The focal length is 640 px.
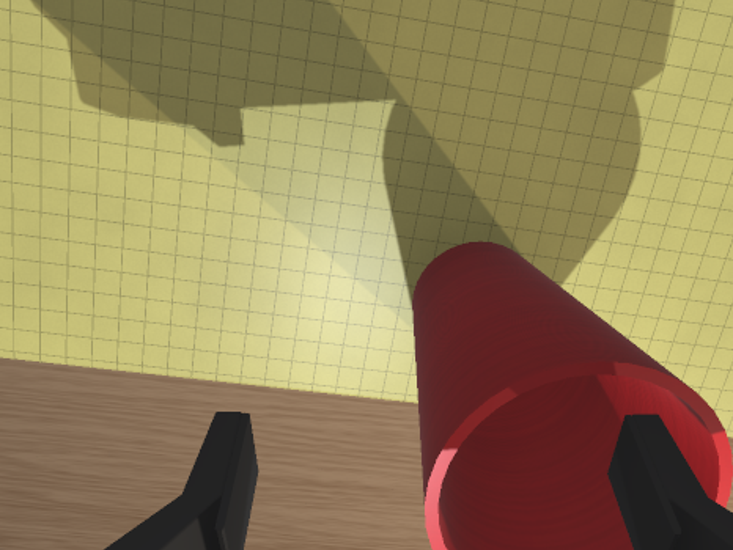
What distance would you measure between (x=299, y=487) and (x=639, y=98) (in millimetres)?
966

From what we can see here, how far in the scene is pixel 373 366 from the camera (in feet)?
0.830

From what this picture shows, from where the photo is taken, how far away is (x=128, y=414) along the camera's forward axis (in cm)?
100.0

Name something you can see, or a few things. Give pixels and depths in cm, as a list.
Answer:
- cup [541, 445]: 20.3 cm

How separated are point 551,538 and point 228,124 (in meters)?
0.160

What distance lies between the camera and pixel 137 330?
242 millimetres

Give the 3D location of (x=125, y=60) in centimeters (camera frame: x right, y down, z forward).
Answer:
(-7.8, -7.0, 20.6)

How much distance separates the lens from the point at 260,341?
246 mm

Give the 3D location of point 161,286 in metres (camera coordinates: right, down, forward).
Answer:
(-0.075, 0.004, 0.236)

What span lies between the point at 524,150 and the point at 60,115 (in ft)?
0.518

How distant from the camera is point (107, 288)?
235mm

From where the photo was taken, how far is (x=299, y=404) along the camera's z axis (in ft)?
3.318

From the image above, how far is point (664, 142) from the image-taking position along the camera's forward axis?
22.6cm

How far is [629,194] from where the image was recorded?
0.762ft
